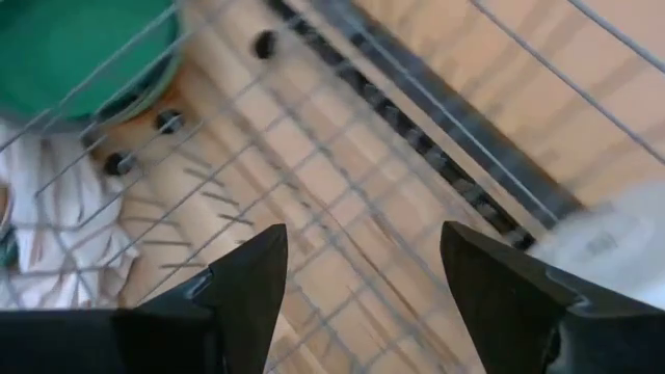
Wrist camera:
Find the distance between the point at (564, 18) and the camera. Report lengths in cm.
47.6
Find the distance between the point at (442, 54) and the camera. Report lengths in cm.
48.7
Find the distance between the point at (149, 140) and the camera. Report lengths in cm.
50.9
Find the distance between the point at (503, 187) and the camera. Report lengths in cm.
43.9
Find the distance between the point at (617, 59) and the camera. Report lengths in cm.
45.0
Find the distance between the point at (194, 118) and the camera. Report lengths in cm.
50.9
